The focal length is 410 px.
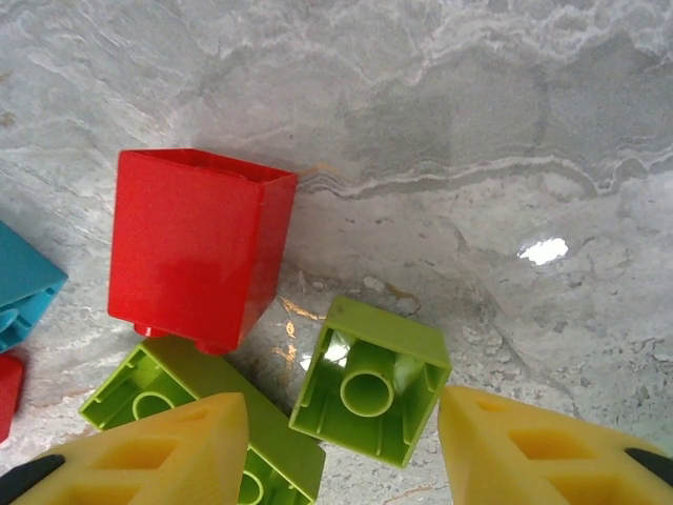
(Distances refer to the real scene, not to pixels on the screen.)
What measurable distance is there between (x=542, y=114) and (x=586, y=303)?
0.169 feet

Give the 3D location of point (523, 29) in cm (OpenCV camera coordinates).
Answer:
(4.4, -5.3, 9.6)

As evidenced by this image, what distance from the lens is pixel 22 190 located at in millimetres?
123

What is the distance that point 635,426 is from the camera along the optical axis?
117mm

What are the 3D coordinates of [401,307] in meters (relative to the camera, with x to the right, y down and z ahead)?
(0.018, 0.016, 0.117)

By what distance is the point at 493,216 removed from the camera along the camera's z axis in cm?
10.7

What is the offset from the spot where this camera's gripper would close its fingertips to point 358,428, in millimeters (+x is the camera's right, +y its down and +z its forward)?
(4, 12, 16)

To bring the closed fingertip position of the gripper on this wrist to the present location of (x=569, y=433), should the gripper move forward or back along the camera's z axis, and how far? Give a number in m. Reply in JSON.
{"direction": "back", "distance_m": 0.025}

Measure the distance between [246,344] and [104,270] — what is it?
1.96 inches

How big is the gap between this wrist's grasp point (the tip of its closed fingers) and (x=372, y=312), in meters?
0.03

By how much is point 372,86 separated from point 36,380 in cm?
14.7

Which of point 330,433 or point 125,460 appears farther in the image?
point 330,433

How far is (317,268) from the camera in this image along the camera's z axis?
0.385 ft

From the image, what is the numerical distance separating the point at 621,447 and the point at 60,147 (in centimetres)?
14.9

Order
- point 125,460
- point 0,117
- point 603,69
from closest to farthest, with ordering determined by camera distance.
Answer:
1. point 125,460
2. point 603,69
3. point 0,117

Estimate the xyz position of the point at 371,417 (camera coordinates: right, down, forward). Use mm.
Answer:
(9, 45, 113)

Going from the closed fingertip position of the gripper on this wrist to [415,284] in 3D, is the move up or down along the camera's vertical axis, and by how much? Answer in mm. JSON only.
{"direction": "up", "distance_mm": 27}

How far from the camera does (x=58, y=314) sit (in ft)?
0.44

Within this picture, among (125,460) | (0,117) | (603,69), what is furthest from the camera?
(0,117)

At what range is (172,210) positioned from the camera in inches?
3.34

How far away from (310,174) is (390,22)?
42 millimetres

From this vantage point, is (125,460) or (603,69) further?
(603,69)

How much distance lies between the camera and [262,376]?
5.07 inches

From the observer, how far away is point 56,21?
109 millimetres

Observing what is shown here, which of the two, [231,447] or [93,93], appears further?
[93,93]

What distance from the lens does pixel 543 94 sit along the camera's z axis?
99 millimetres

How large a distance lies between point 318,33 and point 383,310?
0.07m
